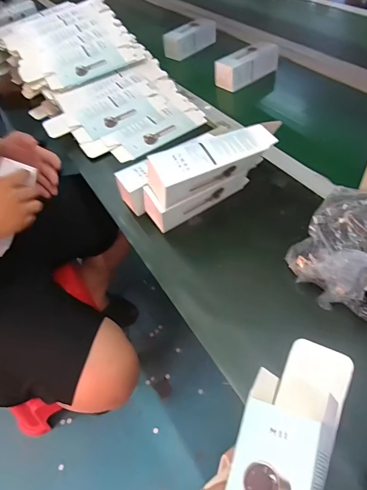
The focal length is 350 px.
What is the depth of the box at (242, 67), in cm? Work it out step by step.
Edges: (214, 82), (278, 50)
Actual span ≈ 18.0 cm
Apparent span = sqrt((278 - 214)^2 + (82 - 50)^2) = 72 px
Distance = focal length * actual span / apparent span = 350 * 18.0 / 72 = 87.5 cm
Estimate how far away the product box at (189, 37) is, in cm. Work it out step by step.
Edges: (163, 51), (215, 27)
Actual span ≈ 17.2 cm
Apparent span = sqrt((215 - 163)^2 + (51 - 27)^2) = 57 px
Distance = focal length * actual span / apparent span = 350 * 17.2 / 57 = 105.6 cm
